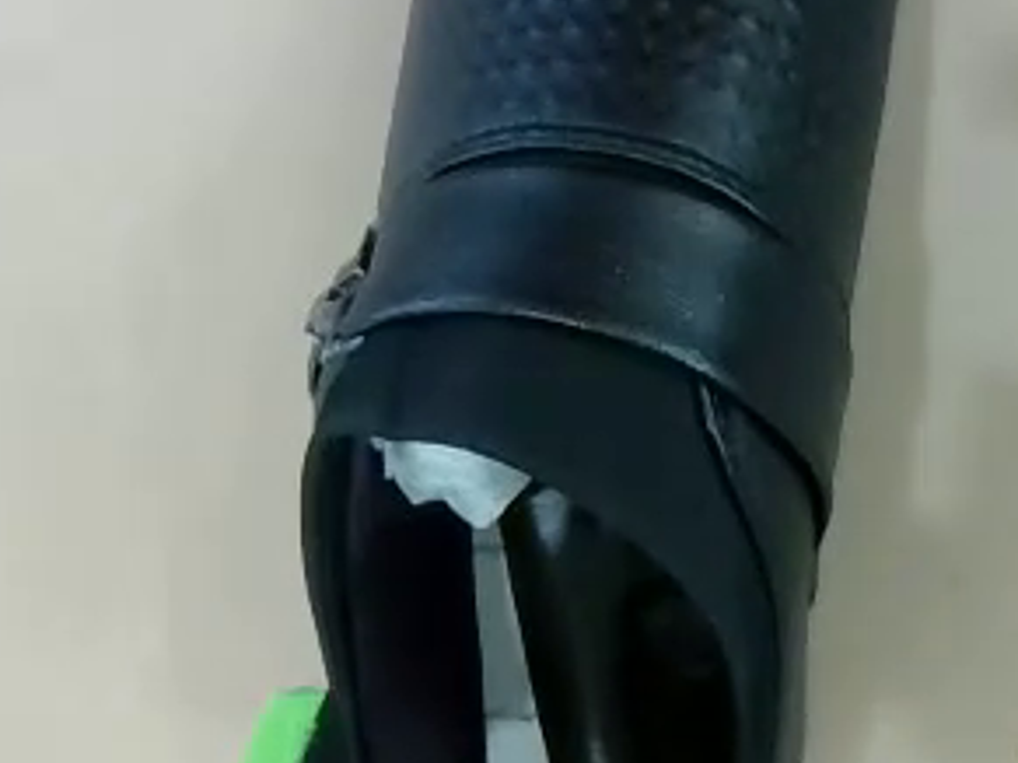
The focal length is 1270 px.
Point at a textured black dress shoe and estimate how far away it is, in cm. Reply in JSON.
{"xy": [582, 376], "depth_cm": 14.9}
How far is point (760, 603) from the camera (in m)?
0.15
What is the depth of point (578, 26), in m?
0.17
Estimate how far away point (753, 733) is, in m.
0.15
